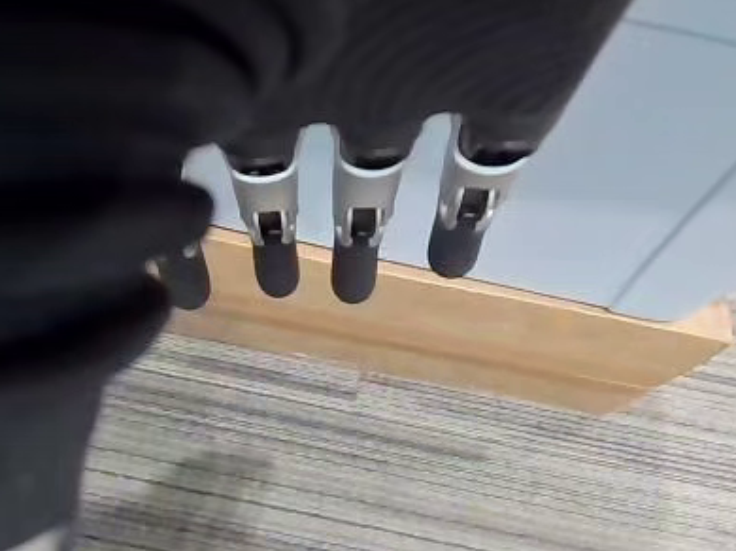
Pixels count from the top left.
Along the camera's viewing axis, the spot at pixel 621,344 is 58.8 cm out.
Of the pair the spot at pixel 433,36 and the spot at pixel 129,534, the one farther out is the spot at pixel 129,534.
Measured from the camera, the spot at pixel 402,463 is 61.2 cm away.
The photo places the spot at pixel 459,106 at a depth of 10.4 cm.
